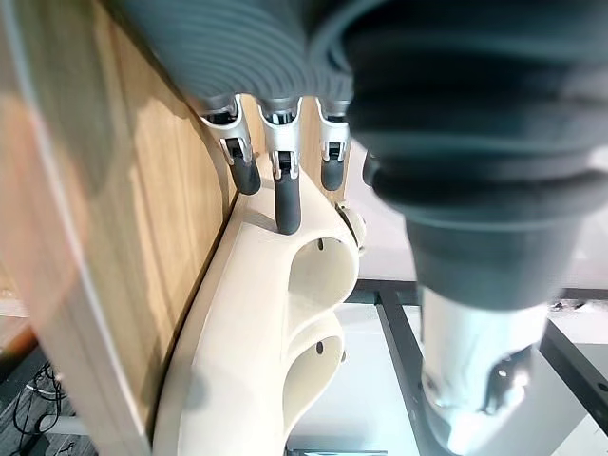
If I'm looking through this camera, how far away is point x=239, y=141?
Approx. 11.0 cm.
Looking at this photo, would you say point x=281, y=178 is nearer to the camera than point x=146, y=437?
No.
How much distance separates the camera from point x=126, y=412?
Approx. 7.6 cm.
